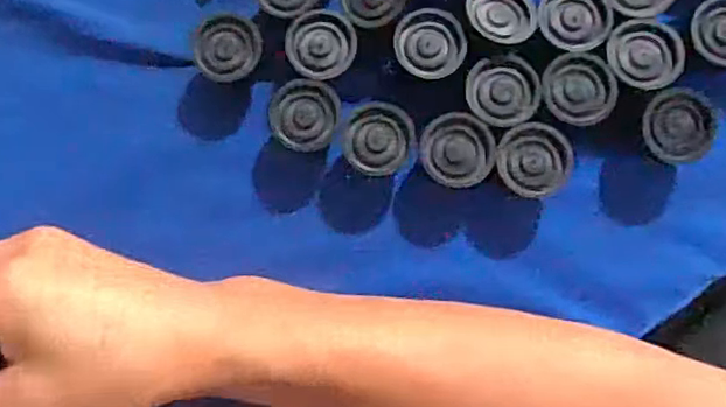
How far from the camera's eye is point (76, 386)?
28.0 centimetres

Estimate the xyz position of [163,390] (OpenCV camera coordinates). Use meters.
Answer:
(-0.082, 0.075, 0.293)

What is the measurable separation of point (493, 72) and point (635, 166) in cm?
9.0

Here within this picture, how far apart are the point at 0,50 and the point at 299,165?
0.178 metres

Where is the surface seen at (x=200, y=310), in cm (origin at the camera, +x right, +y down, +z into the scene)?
(-6.9, 4.4, 29.6)

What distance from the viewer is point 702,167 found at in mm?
373

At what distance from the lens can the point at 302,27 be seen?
34.2 centimetres

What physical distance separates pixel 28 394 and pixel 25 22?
0.207 meters

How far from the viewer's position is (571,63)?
0.345 m

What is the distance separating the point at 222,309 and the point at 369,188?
10.4 centimetres

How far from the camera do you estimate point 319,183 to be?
0.369 meters

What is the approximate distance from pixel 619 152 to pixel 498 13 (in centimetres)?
9.5

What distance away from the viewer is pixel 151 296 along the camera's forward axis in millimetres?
291

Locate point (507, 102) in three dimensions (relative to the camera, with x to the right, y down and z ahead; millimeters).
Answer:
(68, -50, 343)

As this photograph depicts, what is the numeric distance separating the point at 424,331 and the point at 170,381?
10.7 centimetres

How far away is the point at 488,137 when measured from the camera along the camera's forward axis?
0.342 m

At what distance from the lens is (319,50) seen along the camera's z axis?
342mm

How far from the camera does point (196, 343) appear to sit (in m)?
0.293
